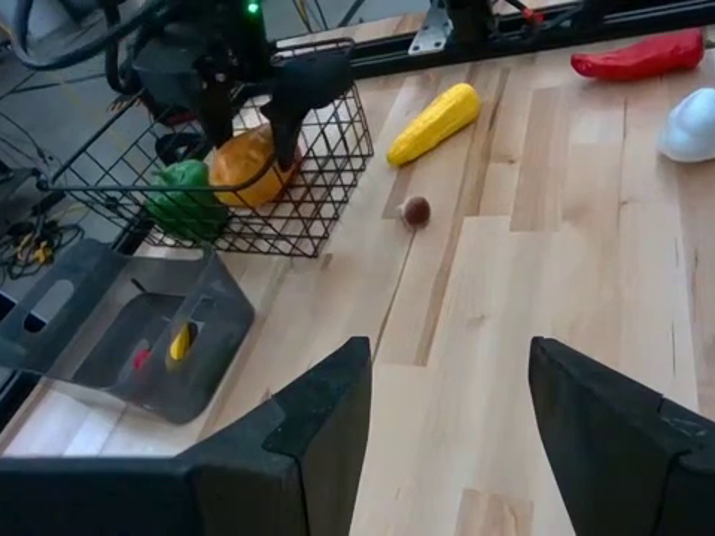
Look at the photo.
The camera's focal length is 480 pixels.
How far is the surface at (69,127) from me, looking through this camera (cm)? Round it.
335 centimeters
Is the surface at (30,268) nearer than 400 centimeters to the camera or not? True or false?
True
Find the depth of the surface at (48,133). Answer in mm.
3413 millimeters
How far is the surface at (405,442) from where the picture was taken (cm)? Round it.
33 centimeters
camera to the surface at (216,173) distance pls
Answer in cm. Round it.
45 centimeters
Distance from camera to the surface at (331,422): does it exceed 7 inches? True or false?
False
